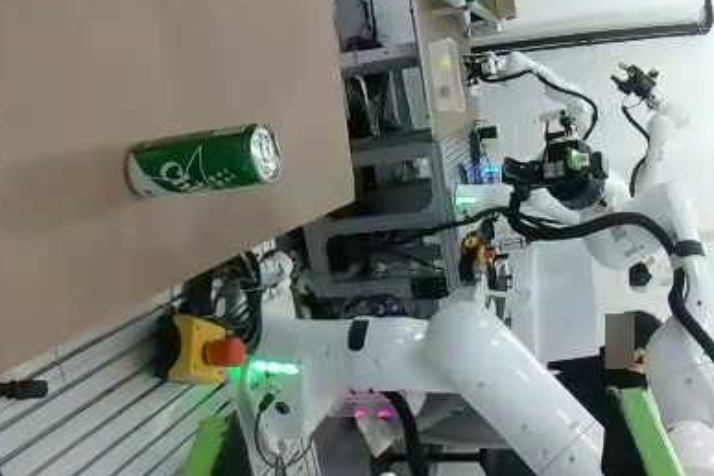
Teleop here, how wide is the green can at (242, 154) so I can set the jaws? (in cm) 4.9 centimeters
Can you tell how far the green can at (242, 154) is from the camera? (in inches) The depth is 20.9 inches.
